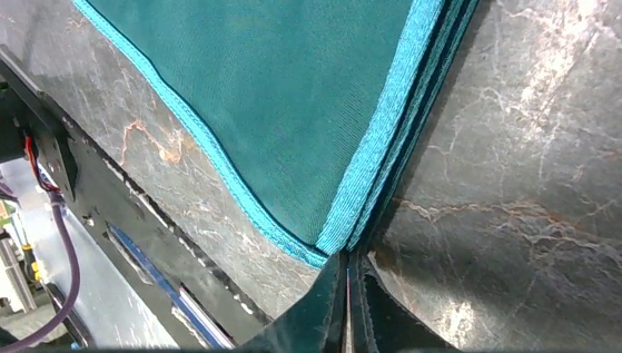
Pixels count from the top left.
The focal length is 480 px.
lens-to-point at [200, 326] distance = 0.304 m
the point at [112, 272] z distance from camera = 0.428 m
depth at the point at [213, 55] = 0.180 m
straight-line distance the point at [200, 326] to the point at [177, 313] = 0.022 m
